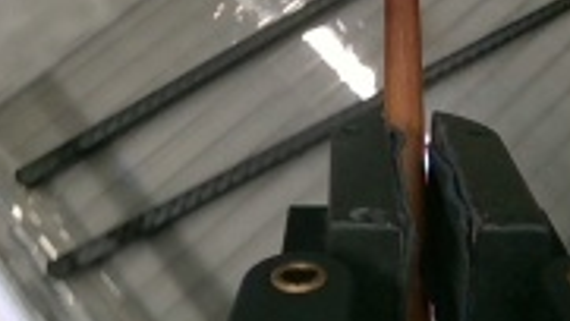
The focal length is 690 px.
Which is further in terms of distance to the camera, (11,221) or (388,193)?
(11,221)

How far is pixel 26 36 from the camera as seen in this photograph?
216mm

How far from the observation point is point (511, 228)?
0.07 m

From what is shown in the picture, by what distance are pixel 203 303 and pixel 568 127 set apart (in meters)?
0.12

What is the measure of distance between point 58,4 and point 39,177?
2.11 inches

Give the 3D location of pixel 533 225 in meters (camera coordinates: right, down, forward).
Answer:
(0.027, 0.007, 0.073)

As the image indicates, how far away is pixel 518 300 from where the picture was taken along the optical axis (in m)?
0.07

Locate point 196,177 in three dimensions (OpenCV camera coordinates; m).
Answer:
(-0.026, 0.005, 0.211)

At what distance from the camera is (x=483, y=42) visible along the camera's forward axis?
0.21m

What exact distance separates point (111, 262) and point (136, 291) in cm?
1.2

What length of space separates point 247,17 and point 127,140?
56 millimetres

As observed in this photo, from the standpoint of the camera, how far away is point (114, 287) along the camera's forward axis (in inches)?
8.04

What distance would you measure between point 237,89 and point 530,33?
3.76 inches

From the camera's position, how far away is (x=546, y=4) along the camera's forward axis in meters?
0.21

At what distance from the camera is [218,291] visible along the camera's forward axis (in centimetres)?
20.0

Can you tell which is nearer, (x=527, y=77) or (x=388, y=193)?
(x=388, y=193)

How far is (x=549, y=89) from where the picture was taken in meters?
0.20

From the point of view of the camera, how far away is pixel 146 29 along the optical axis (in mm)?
231

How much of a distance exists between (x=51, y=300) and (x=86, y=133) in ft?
0.17

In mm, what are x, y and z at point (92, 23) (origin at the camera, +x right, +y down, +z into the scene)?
(-63, -46, 229)
